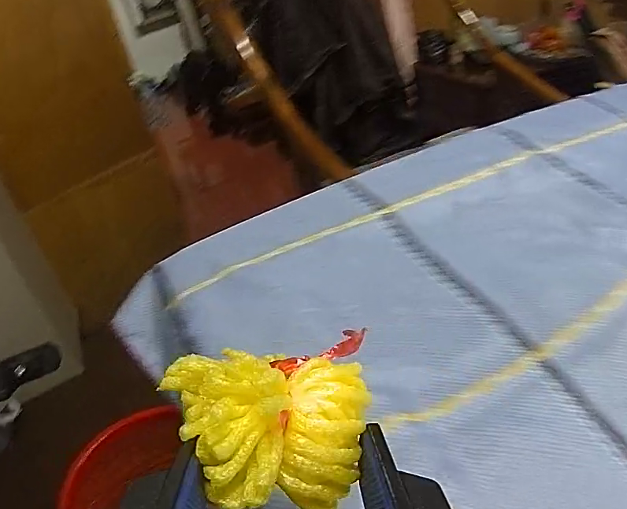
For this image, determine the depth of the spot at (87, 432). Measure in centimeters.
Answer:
I'd say 115.6cm.
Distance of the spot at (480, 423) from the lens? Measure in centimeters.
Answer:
Its depth is about 20.9cm.
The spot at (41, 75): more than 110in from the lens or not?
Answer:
no
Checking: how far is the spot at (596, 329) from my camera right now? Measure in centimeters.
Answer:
23.9cm from the camera.
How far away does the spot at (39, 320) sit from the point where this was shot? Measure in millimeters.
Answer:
That's 1239mm.
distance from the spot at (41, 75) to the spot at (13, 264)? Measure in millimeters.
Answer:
I'd say 611mm.
